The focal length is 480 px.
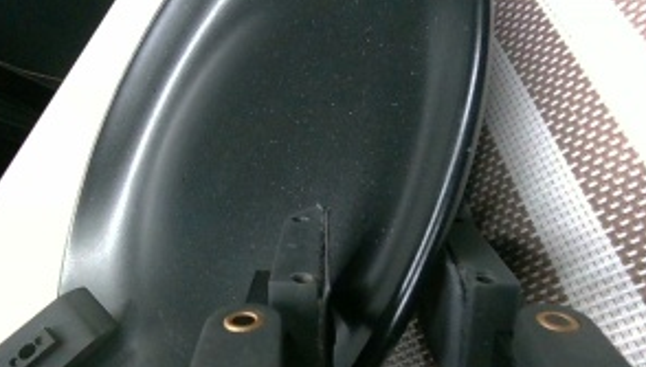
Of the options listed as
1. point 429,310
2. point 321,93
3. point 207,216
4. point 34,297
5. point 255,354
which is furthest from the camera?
point 34,297

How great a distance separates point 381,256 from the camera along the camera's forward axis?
0.308 ft

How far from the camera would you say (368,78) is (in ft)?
0.442

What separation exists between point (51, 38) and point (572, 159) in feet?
5.935

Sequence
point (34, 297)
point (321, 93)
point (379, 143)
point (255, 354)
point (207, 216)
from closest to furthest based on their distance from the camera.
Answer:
point (255, 354) < point (379, 143) < point (321, 93) < point (207, 216) < point (34, 297)

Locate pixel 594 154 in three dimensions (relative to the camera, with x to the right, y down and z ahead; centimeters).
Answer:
(5.5, -0.6, 9.6)

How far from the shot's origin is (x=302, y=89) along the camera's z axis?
0.552 feet

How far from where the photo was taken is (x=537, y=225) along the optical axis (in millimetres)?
99

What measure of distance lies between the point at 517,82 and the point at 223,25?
0.502ft

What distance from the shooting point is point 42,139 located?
1.490ft

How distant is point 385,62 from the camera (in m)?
0.128

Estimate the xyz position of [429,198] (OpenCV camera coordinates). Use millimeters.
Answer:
(19, 3, 83)

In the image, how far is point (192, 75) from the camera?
0.233 metres

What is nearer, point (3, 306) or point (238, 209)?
point (238, 209)

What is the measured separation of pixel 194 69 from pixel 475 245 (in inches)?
7.39

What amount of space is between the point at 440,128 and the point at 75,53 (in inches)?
71.30

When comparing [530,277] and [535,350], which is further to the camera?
[530,277]

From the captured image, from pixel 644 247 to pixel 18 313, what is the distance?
39.0cm

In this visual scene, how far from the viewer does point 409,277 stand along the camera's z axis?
0.078 meters

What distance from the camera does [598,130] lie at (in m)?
0.097

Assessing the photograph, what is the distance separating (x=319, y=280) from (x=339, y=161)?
0.060 meters

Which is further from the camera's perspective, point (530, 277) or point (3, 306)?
point (3, 306)

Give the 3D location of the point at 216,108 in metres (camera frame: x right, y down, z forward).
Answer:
(-0.046, -0.032, 0.209)
